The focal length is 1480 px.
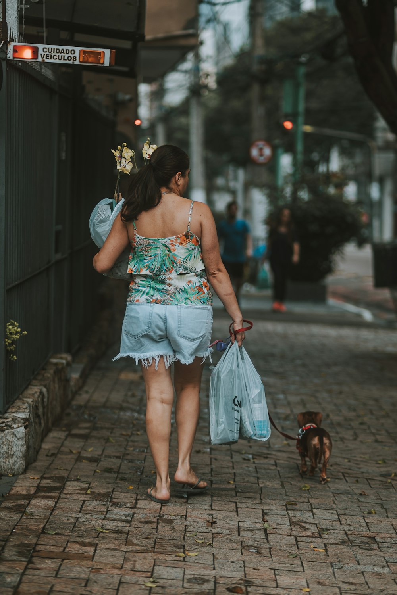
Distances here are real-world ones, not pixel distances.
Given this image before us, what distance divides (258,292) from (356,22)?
19635mm

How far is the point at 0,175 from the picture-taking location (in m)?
8.25

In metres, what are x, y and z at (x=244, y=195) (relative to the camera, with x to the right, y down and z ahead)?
(2.23, -4.92, 71.07)

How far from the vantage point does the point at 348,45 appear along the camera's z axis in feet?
56.7

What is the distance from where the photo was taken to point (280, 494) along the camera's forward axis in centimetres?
881

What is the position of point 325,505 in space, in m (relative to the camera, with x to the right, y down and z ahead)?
(0.73, 1.20, 8.51)

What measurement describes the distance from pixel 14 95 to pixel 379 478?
11.3 feet

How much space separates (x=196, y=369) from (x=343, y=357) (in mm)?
10561

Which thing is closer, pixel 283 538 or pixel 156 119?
pixel 283 538

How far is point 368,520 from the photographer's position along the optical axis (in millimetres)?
8120

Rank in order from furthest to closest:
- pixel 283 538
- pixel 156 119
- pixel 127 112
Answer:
pixel 156 119 → pixel 127 112 → pixel 283 538

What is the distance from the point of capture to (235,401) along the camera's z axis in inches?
327

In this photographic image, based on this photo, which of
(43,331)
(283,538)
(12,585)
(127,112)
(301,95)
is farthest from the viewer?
(301,95)

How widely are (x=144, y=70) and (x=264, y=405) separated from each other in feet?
51.5

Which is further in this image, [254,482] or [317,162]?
[317,162]

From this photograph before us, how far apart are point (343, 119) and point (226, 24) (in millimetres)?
37463

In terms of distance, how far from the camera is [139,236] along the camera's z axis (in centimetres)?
806

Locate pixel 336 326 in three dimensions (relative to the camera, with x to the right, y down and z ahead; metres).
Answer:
(2.36, 0.49, 25.14)

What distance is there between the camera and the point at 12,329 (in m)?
8.77

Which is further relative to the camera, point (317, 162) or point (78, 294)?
point (317, 162)

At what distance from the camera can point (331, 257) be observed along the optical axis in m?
32.7

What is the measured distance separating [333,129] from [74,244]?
62.4 meters

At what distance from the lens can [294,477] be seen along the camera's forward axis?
9.51 metres
